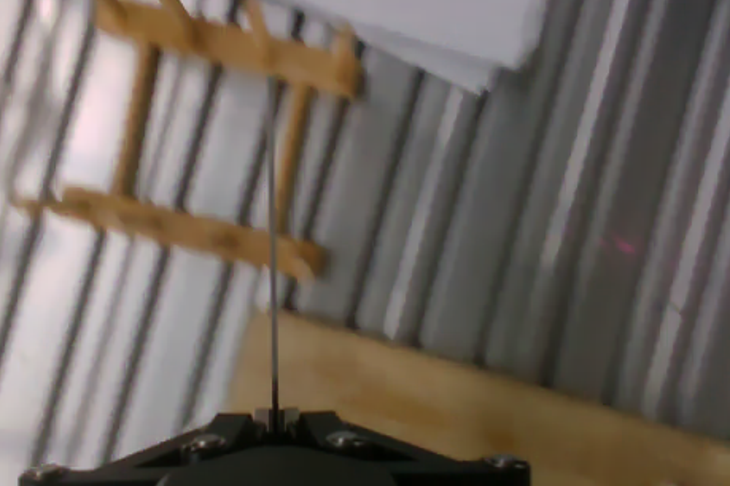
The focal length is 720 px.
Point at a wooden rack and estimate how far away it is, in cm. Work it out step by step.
Location: (163, 27)
Edge pixels: (156, 242), (210, 23)
Apparent size = √((210 − 156)² + (242 − 23)²) = 226 px
True size ≈ 13.1 cm
Distance = focal length × true size / apparent size = 720 × 13.1 / 226 = 41.7 cm
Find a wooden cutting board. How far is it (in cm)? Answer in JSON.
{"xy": [455, 408], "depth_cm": 41.0}
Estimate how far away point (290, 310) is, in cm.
42.7
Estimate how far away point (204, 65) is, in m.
0.429
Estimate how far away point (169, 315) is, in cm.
42.9
